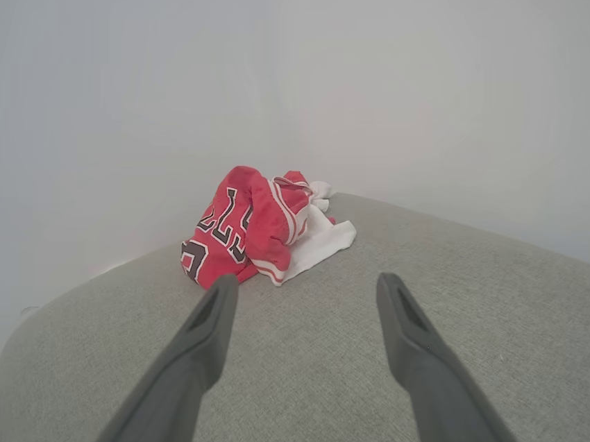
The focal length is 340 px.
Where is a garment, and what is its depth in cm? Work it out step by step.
Location: (257, 218)
Opposite edges: (265, 178), (268, 276)
Apparent size = sqrt((268 - 265)^2 + (276 - 178)^2) = 98 px
True size ≈ 10.9 cm
Depth = focal length * true size / apparent size = 340 * 10.9 / 98 = 37.8 cm
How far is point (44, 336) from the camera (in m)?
0.369
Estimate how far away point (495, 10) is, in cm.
42.6
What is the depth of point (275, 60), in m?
0.796
